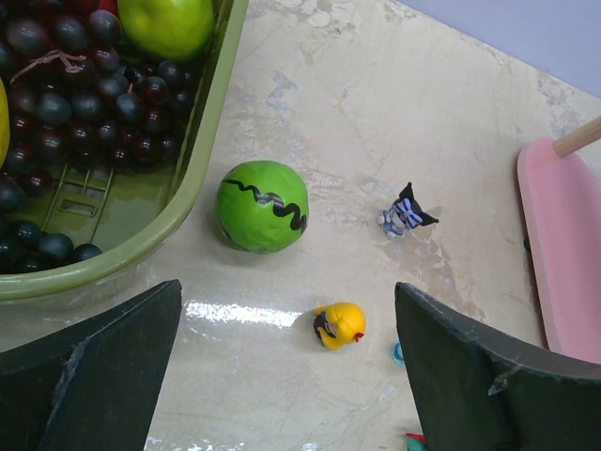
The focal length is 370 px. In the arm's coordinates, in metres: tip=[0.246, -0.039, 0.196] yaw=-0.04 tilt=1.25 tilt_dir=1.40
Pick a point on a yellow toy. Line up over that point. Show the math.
Yellow toy: at (341, 323)
Where the gripper would land: (211, 334)
Offset right in the picture ≈ 0.097 m
Offset up in the picture ≈ 0.008 m
Picture right, in the arm's axes = (cos(yaw), sin(yaw)) = (cos(-0.04), sin(-0.04)) = (0.999, -0.040)
Picture up, in the arm's axes = (-sin(yaw), cos(yaw)) = (0.040, 0.999)
Move = offset right × picture right + offset up × picture up = 0.097 × (0.999, -0.040) + 0.008 × (0.040, 0.999) = (0.097, 0.004) m
New position = tip + move = (0.246, -0.039) + (0.097, 0.004) = (0.343, -0.035) m
Length of the move = √(0.097² + 0.004²) = 0.097 m
Lined up to begin with (within 0.02 m)? 0.097 ≥ 0.02, so no
